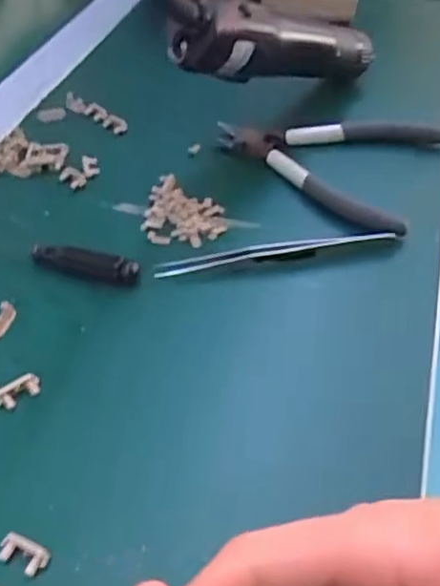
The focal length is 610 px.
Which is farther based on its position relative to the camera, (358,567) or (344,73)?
(344,73)

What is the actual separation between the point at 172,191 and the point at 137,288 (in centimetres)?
7.9

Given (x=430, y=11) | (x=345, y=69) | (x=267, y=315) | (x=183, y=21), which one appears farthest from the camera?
(x=430, y=11)

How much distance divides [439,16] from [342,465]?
0.49 m

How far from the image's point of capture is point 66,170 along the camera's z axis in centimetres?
39.1

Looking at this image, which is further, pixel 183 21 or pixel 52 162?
pixel 52 162

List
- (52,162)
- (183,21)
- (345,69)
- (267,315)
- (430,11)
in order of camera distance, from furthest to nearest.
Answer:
(430,11)
(345,69)
(52,162)
(267,315)
(183,21)

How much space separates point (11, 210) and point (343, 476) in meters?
0.28

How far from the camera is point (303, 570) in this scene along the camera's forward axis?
0.16 meters

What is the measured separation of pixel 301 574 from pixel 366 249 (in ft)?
0.70

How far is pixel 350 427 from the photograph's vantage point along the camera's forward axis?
412 mm

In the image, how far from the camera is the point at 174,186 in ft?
1.24

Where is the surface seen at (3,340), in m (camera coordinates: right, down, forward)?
(-0.107, 0.023, 0.300)

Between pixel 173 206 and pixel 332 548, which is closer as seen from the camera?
pixel 332 548

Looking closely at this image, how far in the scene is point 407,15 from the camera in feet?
2.09

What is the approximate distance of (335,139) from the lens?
41.7 cm

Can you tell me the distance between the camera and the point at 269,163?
1.302ft

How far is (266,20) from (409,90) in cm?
47.5

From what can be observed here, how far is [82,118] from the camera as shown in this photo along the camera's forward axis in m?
0.44

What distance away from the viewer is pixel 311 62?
419mm

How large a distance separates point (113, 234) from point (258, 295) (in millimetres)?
90

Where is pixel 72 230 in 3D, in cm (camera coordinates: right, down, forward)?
(-8.6, -3.6, 35.9)

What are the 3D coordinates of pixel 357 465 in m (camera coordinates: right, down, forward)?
(0.097, 0.121, 0.422)
